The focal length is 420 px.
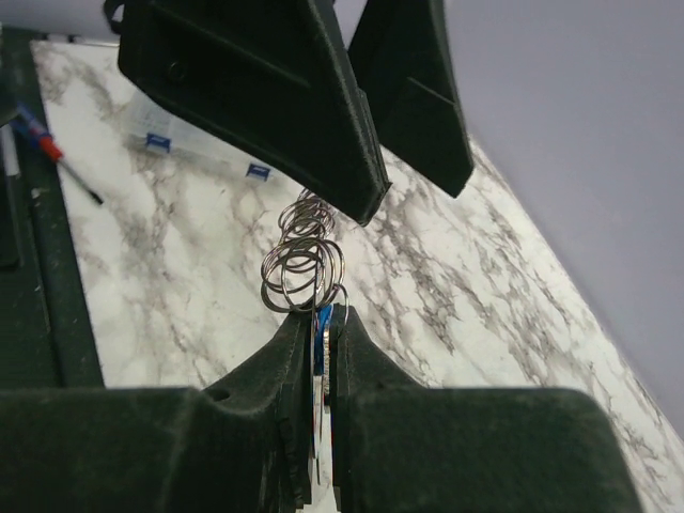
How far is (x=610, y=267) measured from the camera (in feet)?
2.239

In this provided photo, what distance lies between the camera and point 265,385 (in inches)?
3.09

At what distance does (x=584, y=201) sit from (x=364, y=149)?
0.719m

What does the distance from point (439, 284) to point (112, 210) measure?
417mm

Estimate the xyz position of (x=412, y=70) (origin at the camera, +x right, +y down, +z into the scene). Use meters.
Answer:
(0.027, -0.076, 0.167)

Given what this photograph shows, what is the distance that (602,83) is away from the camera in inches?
25.36

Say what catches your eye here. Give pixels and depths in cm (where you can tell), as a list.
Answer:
- blue key (326, 314): 13.1 cm
- clear plastic packet (198, 144)
- marble counter (449, 278): 60.3 cm

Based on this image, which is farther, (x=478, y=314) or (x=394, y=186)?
(x=394, y=186)

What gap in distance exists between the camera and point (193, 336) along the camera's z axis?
414 mm

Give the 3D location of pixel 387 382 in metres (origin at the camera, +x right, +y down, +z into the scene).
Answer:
(0.008, 0.023, 0.079)

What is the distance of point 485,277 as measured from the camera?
0.636 meters

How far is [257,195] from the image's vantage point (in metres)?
0.539

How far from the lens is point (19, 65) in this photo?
1.638ft

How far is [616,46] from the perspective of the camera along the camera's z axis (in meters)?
0.620

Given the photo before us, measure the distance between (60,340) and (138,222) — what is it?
14.3 cm

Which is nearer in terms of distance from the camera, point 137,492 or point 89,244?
point 137,492

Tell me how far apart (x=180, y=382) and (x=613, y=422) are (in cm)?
58.3

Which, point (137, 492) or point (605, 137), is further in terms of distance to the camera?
point (605, 137)
